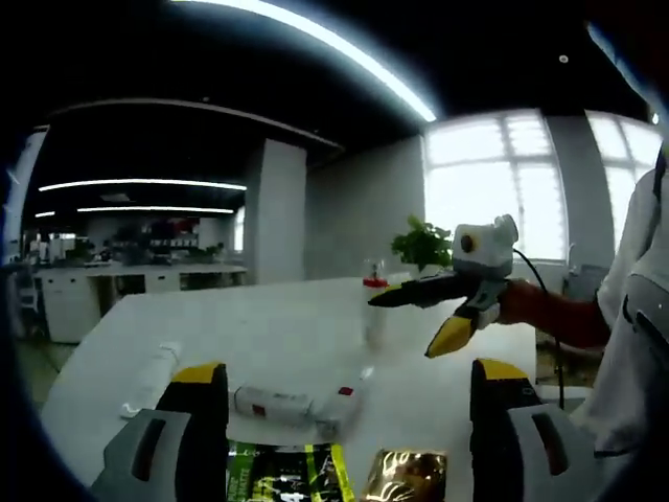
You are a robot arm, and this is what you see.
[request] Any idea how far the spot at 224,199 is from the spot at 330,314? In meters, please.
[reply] Just about 5.041 m.
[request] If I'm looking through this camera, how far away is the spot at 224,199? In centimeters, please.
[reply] About 448.3 cm.
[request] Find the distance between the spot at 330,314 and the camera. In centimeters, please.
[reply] I'd say 60.5 cm.
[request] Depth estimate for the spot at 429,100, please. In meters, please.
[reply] I'd say 1.928 m.
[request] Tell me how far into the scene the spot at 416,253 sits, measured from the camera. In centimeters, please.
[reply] The camera is 102.0 cm from the spot at 416,253.
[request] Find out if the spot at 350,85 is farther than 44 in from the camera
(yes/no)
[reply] yes
